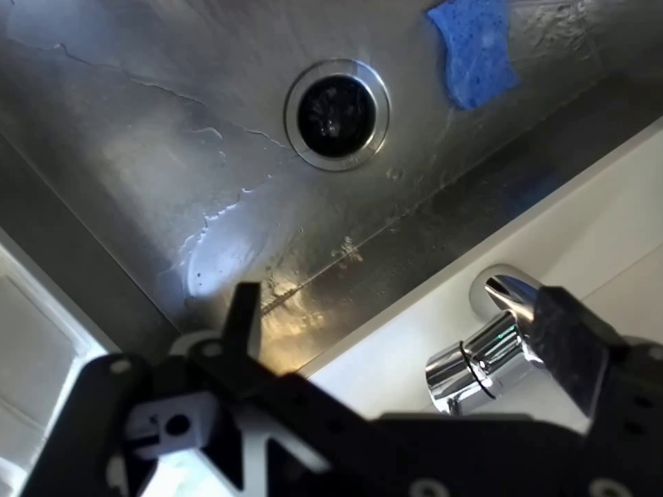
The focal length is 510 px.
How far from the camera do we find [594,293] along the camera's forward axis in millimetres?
465

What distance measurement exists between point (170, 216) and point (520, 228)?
0.343 metres

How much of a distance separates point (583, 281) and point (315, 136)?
295 millimetres

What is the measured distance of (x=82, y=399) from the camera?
94 millimetres

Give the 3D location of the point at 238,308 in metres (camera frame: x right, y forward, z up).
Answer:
(-0.025, 0.137, -0.016)

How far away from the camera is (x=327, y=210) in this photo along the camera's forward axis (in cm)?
57.0

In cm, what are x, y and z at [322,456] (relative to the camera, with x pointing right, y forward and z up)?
(-0.2, 7.8, -3.2)

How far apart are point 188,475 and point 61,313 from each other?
0.174 meters

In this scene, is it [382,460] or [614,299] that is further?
[614,299]

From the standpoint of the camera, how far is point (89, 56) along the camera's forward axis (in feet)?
1.540

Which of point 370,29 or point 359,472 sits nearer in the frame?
point 359,472

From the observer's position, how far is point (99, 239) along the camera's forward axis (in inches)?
20.49

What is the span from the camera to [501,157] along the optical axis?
580 millimetres

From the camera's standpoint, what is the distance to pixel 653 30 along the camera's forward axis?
52.3cm

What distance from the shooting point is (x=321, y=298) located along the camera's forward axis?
54.5 cm

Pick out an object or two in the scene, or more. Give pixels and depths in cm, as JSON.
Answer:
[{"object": "round drain", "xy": [337, 116], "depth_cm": 54.7}]

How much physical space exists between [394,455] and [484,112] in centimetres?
55.9

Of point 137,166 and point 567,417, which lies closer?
point 567,417
